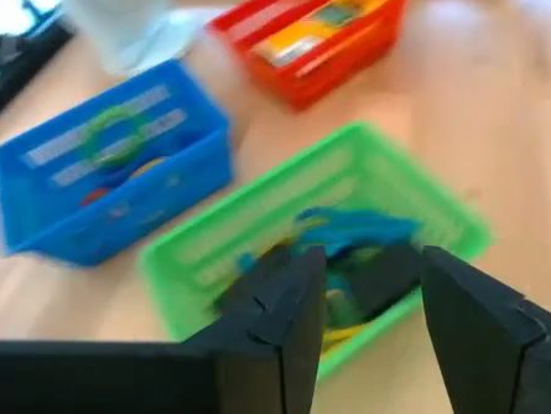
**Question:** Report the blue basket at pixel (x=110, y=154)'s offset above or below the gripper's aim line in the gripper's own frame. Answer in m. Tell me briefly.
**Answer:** Move the gripper 0.027 m down.

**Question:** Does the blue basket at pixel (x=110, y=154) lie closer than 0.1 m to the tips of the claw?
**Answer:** No.

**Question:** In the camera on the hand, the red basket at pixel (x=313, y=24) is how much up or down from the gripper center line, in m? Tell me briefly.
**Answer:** Around 0.079 m up, I think.

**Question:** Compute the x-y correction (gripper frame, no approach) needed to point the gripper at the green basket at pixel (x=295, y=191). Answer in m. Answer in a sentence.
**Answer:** It's 0.036 m left and 0.028 m down in the gripper's frame.

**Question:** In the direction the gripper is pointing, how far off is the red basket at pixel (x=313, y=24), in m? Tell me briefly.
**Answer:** About 0.333 m along the axis.

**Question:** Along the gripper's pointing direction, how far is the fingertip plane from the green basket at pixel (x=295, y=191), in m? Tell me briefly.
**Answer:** Looks like 0.140 m.

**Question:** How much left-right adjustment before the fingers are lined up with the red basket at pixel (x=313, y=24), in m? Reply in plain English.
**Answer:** 0.033 m left to line up with the red basket at pixel (x=313, y=24).

